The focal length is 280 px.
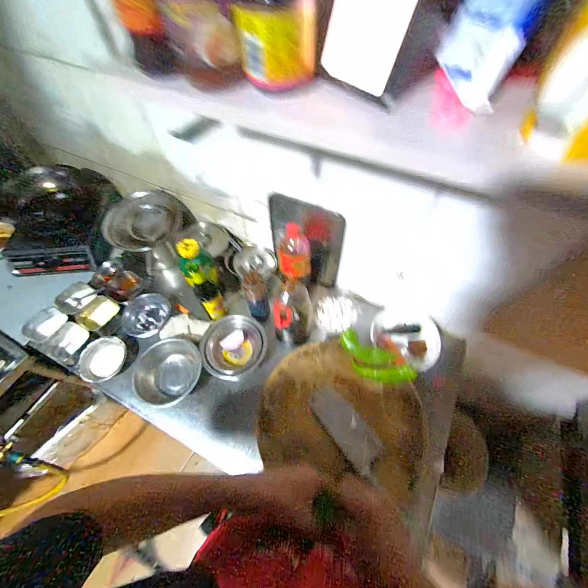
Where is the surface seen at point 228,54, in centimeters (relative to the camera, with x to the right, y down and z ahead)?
(-6.3, -23.0, 27.1)

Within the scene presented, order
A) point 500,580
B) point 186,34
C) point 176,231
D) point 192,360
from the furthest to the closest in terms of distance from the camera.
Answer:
point 500,580 → point 176,231 → point 192,360 → point 186,34

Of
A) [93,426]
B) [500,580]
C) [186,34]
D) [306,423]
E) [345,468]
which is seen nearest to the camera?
[186,34]

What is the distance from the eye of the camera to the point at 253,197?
2.770 feet

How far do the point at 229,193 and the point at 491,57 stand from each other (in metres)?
0.701

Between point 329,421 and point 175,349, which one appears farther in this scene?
point 175,349

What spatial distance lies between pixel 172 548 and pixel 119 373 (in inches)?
18.86

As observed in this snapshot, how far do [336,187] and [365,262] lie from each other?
9.85 inches

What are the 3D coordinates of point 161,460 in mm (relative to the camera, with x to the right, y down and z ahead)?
(-766, 962, 1631)

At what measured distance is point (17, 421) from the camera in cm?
109.9

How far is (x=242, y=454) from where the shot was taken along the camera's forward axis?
735 mm

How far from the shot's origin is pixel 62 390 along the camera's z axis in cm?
131.2

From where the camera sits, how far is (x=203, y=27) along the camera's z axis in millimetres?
251

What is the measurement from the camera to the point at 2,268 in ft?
3.908

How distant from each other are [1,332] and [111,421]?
0.723m

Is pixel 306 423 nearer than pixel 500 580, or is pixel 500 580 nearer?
pixel 306 423

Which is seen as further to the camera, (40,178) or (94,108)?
(40,178)

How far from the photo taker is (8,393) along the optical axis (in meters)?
0.957

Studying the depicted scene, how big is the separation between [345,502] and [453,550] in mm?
985

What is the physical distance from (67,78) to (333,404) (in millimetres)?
1170

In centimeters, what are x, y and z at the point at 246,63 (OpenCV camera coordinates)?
(-4.7, -22.5, 27.6)

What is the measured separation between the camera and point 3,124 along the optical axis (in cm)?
100.0

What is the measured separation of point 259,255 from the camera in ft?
3.060
